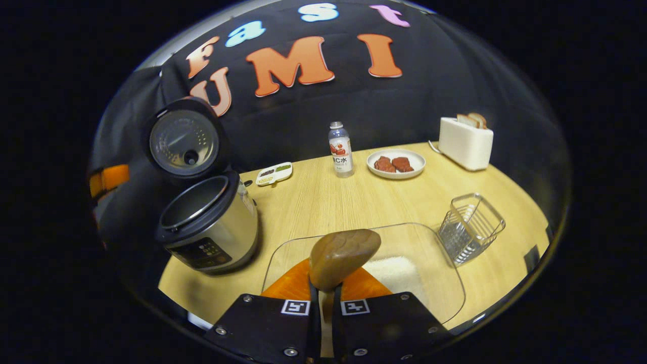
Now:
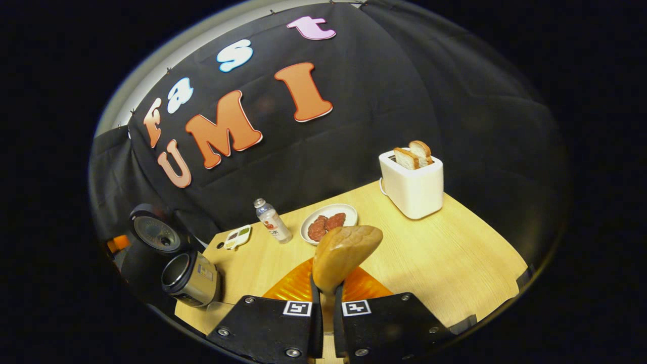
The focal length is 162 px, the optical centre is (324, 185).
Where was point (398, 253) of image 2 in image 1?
[457, 193]
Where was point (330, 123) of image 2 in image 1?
[397, 85]
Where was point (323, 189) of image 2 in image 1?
[375, 139]
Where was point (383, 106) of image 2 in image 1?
[442, 85]
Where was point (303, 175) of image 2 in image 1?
[362, 121]
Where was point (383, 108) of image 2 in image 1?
[441, 87]
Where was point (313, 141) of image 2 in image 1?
[380, 94]
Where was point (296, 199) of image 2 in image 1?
hidden
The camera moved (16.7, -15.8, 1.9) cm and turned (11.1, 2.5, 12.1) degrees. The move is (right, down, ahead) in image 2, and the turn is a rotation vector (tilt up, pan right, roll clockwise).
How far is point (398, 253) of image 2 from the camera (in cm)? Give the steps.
Match in image 1: (457, 193)
Lens distortion: too large to triangulate
Depth ≈ 30.9 cm
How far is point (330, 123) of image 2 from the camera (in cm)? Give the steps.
Match in image 1: (397, 85)
Lens distortion: too large to triangulate
Depth ≈ 58.3 cm
